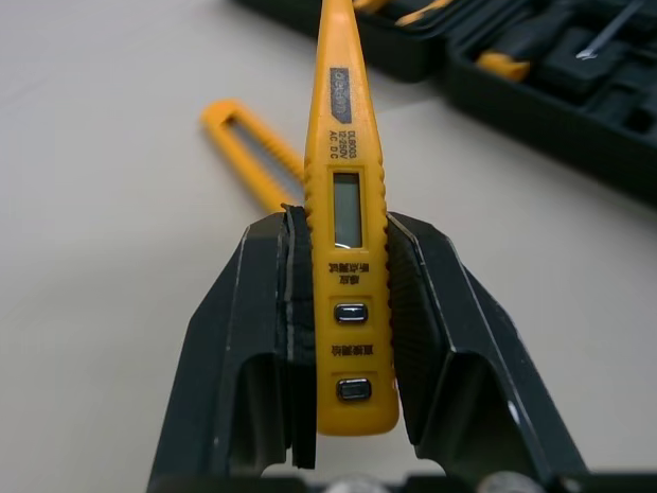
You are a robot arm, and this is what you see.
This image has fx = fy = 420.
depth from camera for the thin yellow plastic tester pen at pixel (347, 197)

8 centimetres

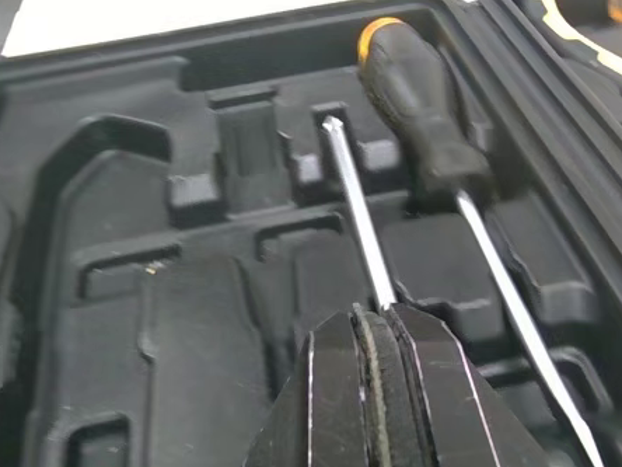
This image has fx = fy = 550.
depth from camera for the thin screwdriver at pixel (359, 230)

14 centimetres

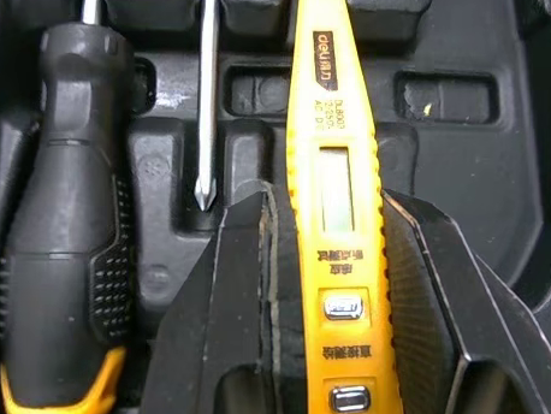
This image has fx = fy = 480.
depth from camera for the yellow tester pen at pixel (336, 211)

9 centimetres

